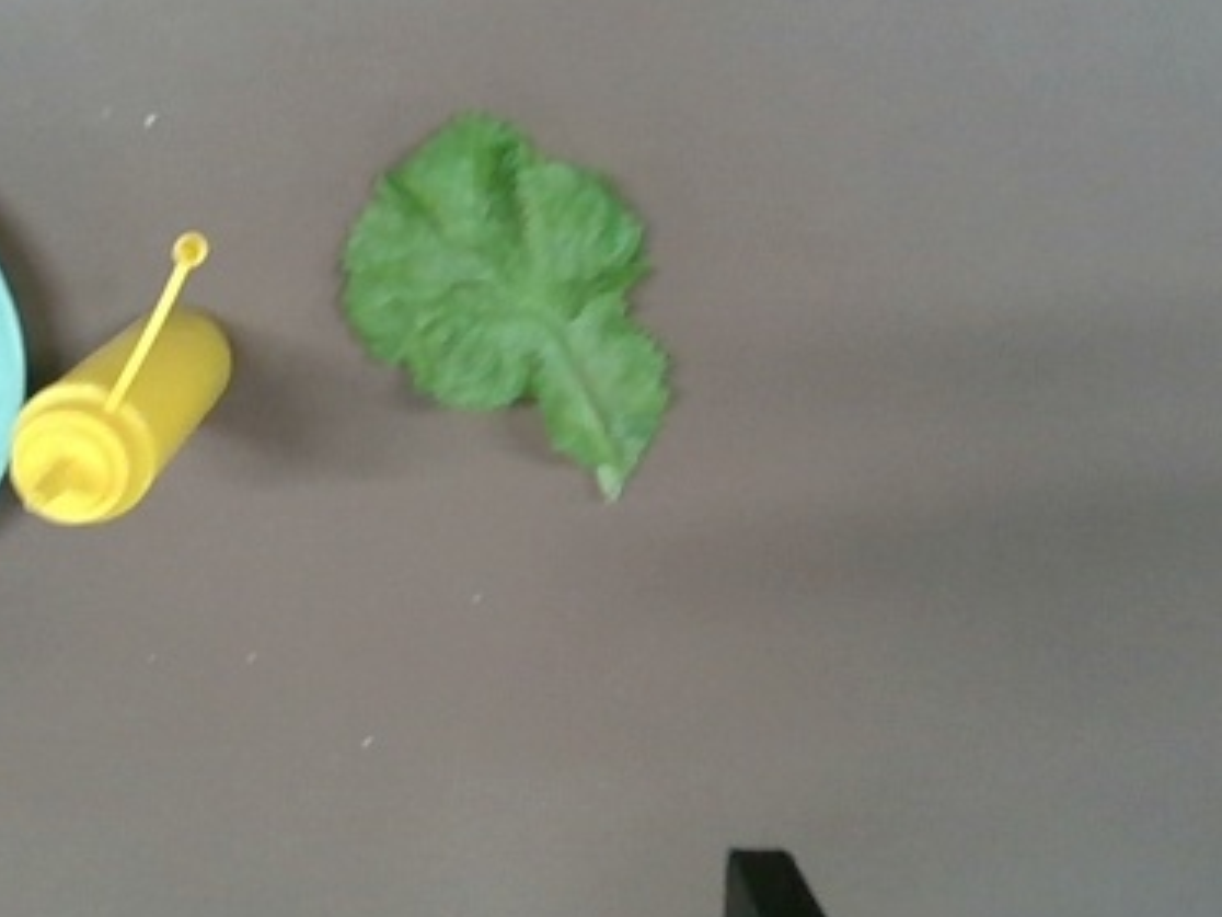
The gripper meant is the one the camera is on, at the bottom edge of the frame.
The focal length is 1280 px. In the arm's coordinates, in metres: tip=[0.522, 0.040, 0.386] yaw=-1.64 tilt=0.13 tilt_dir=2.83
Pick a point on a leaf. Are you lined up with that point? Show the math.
Leaf: pixel (494, 254)
Spot straight below the gripper: (440, 343)
Gap right in the picture ≈ 0.023 m
Gap up in the picture ≈ 0.037 m
Picture right, in the arm's axes = (cos(yaw), sin(yaw)) = (cos(-1.64), sin(-1.64)) = (-0.069, -0.998)
Picture up, in the arm's axes = (-sin(yaw), cos(yaw)) = (0.998, -0.069)
Move = gap right × picture right + gap up × picture up = 0.023 × (-0.069, -0.998) + 0.037 × (0.998, -0.069) = (0.035, -0.026) m
Target = tip + move = (0.522, 0.040) + (0.035, -0.026) = (0.557, 0.014) m
Length of the move = √(0.035² + (-0.026)²) = 0.044 m
Lined up (within 0.02 m)? 0.044 ≥ 0.02, so no
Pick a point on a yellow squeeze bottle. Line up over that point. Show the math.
Yellow squeeze bottle: pixel (100, 428)
Spot straight below the gripper: (440, 343)
Gap right in the picture ≈ -0.102 m
Gap up in the picture ≈ 0.000 m
Picture right, in the arm's axes = (cos(yaw), sin(yaw)) = (cos(-1.64), sin(-1.64)) = (-0.069, -0.998)
Picture up, in the arm's axes = (-sin(yaw), cos(yaw)) = (0.998, -0.069)
Move = gap right × picture right + gap up × picture up = -0.102 × (-0.069, -0.998) + 0.000 × (0.998, -0.069) = (0.007, 0.102) m
Target = tip + move = (0.522, 0.040) + (0.007, 0.102) = (0.529, 0.142) m
Length of the move = √(0.007² + 0.102²) = 0.102 m
Lined up before moving (within 0.02 m)? 0.102 ≥ 0.02, so no
